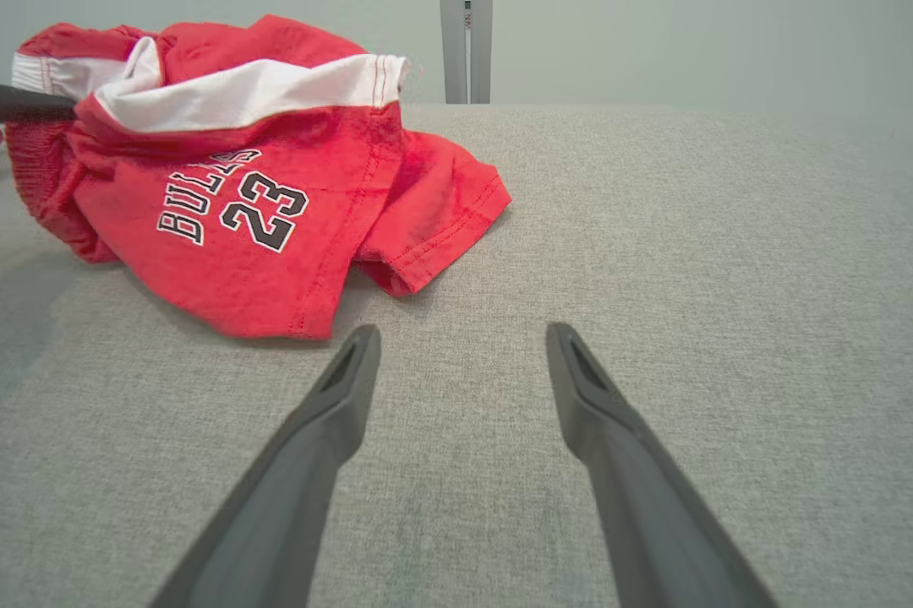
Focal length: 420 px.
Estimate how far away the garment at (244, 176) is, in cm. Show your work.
Real size ~ 26.4 cm
Edge pixels: (14, 170), (502, 183)
Size in the image = sqrt((502 - 14)**2 + (183 - 170)**2) = 488 px
Distance from the camera = focal length * real size / size in the image = 420 * 26.4 / 488 = 22.7 cm
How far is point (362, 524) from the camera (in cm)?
14.7
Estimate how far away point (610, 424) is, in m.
0.077
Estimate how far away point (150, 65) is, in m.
0.220
